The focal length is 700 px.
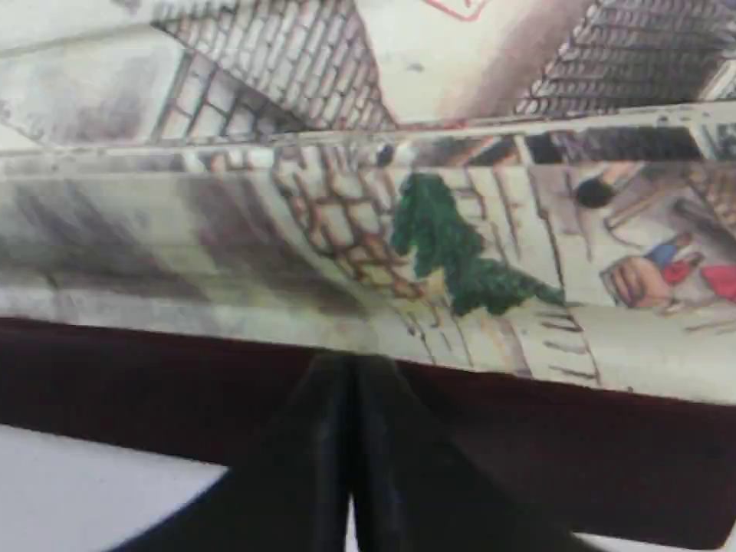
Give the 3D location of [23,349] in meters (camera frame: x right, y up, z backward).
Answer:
(-0.066, -0.014, -0.134)

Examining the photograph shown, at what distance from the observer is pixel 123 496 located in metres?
0.142

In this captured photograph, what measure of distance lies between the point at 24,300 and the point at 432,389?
0.081 meters

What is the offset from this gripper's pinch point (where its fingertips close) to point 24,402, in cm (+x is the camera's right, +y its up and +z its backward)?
(-6.4, -0.2, -1.4)

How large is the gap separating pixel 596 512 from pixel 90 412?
0.311ft

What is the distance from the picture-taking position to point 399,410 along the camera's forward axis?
3.70 inches

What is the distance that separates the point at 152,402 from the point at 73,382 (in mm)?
16

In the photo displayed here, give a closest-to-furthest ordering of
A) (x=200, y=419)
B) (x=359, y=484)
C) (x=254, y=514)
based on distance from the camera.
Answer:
(x=254, y=514) < (x=359, y=484) < (x=200, y=419)

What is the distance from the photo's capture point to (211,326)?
0.426 ft

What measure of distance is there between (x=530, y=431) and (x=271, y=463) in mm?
57

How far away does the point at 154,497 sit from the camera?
14.2 cm

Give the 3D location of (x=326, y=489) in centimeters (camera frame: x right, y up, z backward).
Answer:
(-0.4, -2.3, -7.7)

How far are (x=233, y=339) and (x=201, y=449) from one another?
0.077 ft

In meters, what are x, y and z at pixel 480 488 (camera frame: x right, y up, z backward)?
(0.012, -0.022, -0.075)

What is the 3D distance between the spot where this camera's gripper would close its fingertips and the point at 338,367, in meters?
0.016

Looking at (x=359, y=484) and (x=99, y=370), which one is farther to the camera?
(x=99, y=370)

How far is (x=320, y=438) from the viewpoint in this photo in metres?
0.086

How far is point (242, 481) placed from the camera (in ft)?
0.248

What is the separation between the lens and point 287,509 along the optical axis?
0.227ft

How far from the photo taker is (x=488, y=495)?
2.91 inches

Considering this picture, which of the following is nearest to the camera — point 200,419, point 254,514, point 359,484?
point 254,514

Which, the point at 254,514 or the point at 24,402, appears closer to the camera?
the point at 254,514

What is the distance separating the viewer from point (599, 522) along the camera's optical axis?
12.5cm

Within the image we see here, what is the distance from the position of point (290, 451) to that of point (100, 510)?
0.080 m

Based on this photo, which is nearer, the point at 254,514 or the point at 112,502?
the point at 254,514
